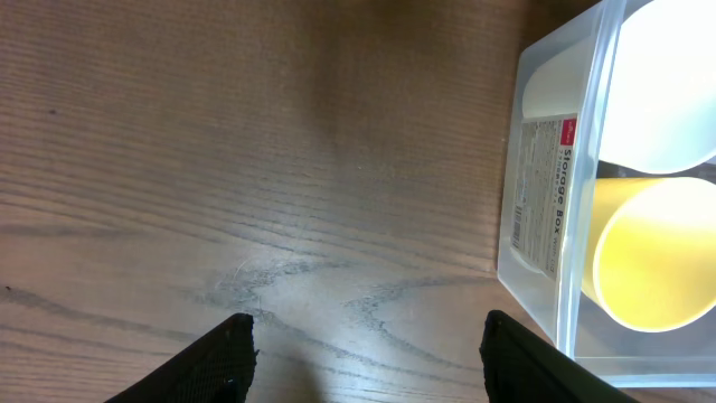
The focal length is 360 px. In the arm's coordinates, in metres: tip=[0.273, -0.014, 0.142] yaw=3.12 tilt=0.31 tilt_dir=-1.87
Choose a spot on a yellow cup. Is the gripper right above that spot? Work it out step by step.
Yellow cup: at (650, 269)
Where the gripper would land: (339, 216)
Error right in the picture ~ 0.170 m
Error up in the picture ~ -0.017 m
Picture right, in the arm's axes = (cos(yaw), sin(yaw)) = (cos(3.12), sin(3.12)) = (-1.000, 0.022)
Picture up, in the arm's axes = (-sin(yaw), cos(yaw)) = (-0.022, -1.000)
Move = error right * picture right + error up * picture up = 0.170 * (-1.000, 0.022) + (-0.017) * (-0.022, -1.000) = (-0.170, 0.021) m
New position = tip + move = (0.273, -0.014) + (-0.170, 0.021) = (0.103, 0.007) m
Length of the move = sqrt((-0.170)**2 + 0.021**2) = 0.171 m
Lined up (within 0.02 m)? 0.171 >= 0.02, so no
